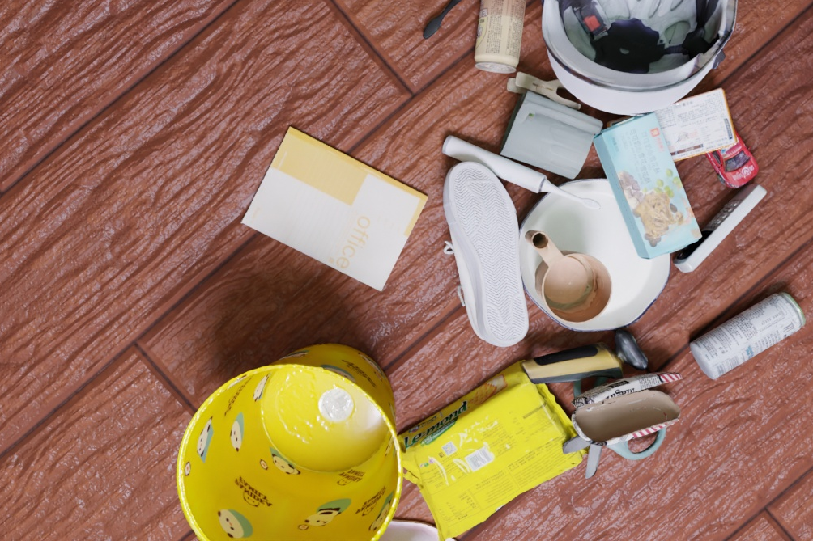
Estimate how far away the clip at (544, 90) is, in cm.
97.4
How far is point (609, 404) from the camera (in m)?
0.916
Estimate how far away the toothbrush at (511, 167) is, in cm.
96.0
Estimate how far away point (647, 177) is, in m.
0.916
